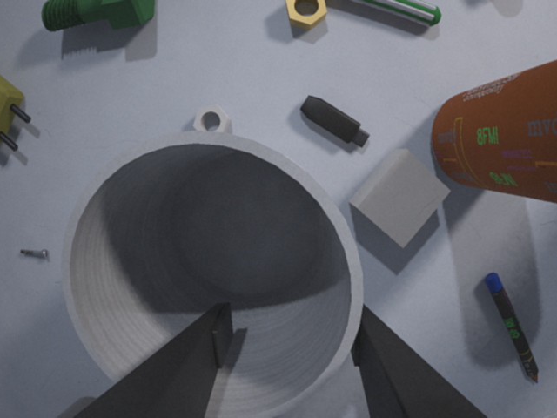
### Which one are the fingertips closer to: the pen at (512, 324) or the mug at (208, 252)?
mug

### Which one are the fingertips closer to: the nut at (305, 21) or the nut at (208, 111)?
nut at (208, 111)

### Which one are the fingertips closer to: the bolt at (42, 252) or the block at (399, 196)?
block

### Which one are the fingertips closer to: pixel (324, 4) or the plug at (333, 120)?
plug at (333, 120)

